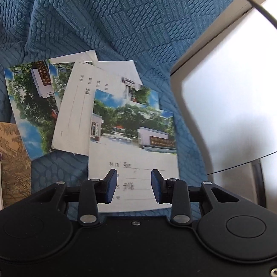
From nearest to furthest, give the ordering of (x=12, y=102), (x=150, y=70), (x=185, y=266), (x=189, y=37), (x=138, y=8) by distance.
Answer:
(x=185, y=266) → (x=12, y=102) → (x=138, y=8) → (x=189, y=37) → (x=150, y=70)

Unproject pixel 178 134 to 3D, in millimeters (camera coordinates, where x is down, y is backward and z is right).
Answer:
(-9, -339, 87)

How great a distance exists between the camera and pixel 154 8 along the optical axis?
0.754 feet

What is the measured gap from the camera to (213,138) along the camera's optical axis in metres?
0.410

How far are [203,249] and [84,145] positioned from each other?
0.205m

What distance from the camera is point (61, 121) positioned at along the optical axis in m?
0.211

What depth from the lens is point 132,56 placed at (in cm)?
33.3

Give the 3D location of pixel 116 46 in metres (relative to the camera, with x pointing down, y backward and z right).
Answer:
(-0.197, -0.298, -0.045)

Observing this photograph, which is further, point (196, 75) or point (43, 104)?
point (196, 75)

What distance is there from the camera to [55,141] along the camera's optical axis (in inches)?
7.71

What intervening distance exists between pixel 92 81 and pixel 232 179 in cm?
39.4

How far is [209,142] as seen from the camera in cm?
42.0

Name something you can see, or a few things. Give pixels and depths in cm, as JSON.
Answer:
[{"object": "pale glossy panel", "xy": [243, 96], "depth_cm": 33.1}, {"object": "blue quilted textured cloth", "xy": [115, 28], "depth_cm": 25.4}]

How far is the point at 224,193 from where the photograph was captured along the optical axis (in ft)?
0.260

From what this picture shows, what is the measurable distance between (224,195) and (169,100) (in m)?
0.320

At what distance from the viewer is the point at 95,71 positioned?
0.277m

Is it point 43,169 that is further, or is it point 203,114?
point 203,114

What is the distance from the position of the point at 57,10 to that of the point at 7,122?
19.8cm
